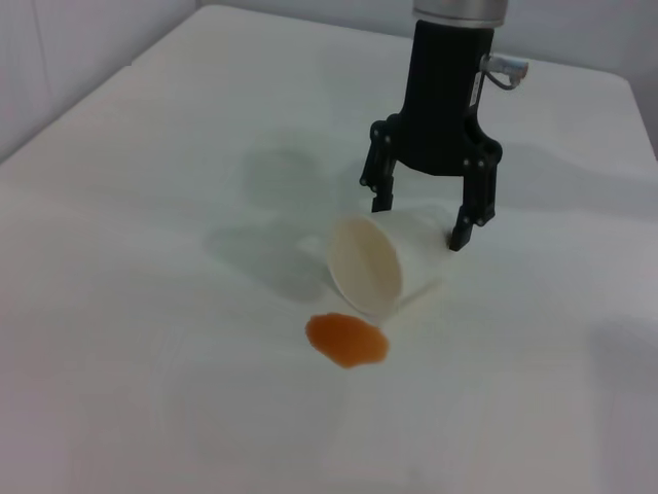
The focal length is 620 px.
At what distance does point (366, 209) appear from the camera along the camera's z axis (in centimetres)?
55.2

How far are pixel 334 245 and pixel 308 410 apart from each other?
142mm

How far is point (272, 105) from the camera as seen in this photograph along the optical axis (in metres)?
0.687

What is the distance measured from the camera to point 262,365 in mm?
401

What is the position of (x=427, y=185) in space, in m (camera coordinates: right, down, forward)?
(0.099, -0.060, 0.589)

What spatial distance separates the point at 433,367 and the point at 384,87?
0.433 meters

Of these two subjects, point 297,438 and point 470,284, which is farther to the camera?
point 470,284

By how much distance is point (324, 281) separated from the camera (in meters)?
0.471

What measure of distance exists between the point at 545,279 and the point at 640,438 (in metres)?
0.146

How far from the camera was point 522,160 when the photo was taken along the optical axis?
0.646 m

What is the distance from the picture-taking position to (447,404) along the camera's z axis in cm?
39.2

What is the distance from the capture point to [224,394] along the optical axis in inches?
15.01

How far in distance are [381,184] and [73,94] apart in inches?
14.60

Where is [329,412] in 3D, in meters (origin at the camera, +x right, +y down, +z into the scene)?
(0.004, 0.098, 0.379)

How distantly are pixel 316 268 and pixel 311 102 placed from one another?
0.935ft

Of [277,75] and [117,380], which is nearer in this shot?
[117,380]

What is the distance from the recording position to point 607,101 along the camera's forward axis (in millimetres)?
782

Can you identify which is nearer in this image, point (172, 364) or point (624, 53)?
point (172, 364)

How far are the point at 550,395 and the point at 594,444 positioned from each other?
0.038m

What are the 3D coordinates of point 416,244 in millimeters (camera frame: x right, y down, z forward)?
(68, -4, 449)

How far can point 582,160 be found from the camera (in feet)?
2.158

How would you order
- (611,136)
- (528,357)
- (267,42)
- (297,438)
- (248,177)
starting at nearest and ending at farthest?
(297,438)
(528,357)
(248,177)
(611,136)
(267,42)

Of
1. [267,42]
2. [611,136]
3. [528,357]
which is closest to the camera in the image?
[528,357]
